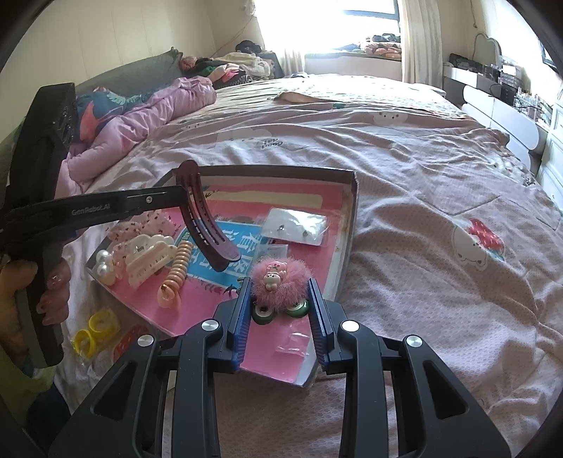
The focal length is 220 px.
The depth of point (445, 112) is 52.5 cm.
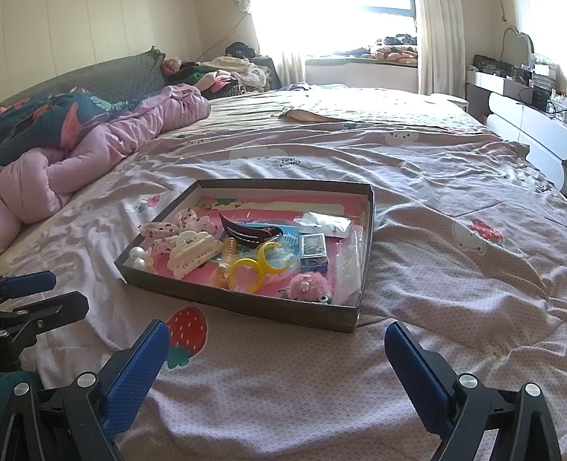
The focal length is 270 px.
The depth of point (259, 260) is 28.6 cm.
